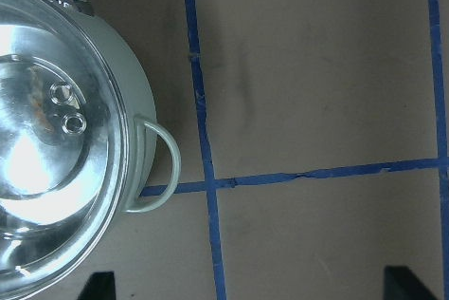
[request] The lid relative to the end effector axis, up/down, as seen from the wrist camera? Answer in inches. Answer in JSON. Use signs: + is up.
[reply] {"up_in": 0.7}
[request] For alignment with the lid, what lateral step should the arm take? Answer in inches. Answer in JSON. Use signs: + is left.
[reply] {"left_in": 8.1}
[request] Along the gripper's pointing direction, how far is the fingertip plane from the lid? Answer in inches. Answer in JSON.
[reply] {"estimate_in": 9.7}
